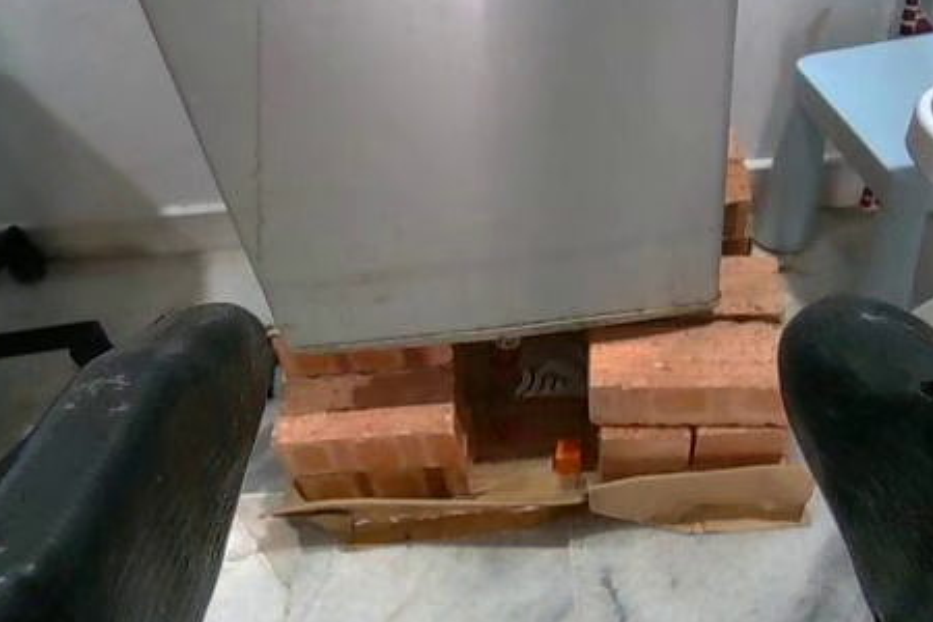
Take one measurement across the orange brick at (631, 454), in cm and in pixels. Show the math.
Real span ≈ 9.0 cm
Edge pixels: (600, 454), (689, 454)
Apparent span = 689 - 600 = 89 px
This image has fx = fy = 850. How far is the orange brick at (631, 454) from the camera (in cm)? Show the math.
Depth = focal length × real span / apparent span = 850 × 9.0 / 89 = 86.0 cm
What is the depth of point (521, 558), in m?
0.904
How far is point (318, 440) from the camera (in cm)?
91.5
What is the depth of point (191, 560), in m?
0.079
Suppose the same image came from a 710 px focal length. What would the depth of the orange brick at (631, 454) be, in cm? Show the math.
Depth = focal length × real span / apparent span = 710 × 9.0 / 89 = 71.8 cm
